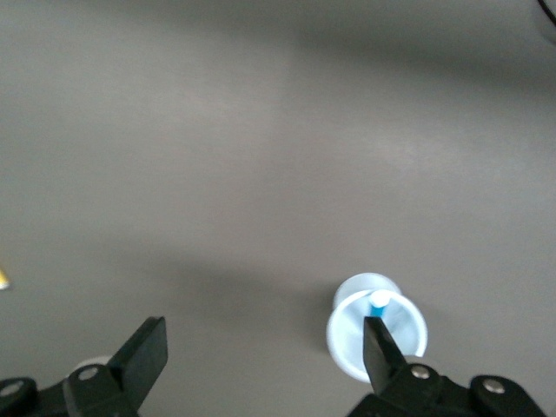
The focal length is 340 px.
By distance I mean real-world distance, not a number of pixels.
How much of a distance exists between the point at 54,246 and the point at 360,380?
0.462 m

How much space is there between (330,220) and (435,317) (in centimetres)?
17.2

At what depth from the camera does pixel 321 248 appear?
42.2 centimetres

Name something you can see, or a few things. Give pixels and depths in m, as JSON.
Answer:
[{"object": "cup", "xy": [350, 337], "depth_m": 0.376}]

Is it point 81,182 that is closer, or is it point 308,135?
point 308,135

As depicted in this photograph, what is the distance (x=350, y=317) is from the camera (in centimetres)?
38.8

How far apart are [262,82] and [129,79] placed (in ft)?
0.610

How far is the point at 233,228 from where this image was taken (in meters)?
0.439

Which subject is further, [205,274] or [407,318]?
[205,274]

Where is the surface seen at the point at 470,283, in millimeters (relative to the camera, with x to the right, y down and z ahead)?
(226, 88, 397)

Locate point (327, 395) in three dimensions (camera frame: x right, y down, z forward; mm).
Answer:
(60, 238, 427)

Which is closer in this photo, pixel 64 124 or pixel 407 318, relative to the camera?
pixel 407 318

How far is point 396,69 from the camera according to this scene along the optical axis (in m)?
0.403

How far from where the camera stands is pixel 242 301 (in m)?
0.440

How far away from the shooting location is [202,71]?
0.440 m

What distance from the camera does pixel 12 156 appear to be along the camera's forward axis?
488 millimetres

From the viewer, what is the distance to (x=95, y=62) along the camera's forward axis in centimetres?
46.2

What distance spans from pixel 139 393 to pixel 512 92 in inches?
18.09
